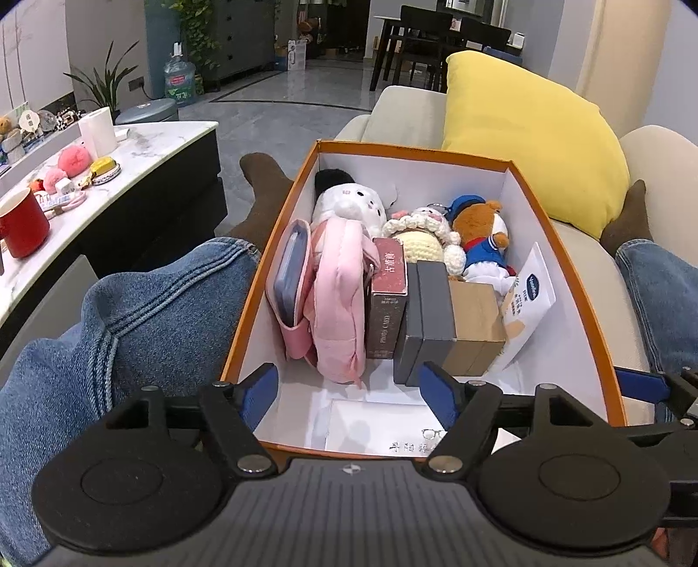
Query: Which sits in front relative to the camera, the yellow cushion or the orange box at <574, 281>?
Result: orange box
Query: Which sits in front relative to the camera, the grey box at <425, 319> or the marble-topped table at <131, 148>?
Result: grey box
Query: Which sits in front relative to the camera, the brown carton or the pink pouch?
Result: pink pouch
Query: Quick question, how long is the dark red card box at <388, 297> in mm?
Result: 97
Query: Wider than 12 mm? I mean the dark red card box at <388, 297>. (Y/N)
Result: Y
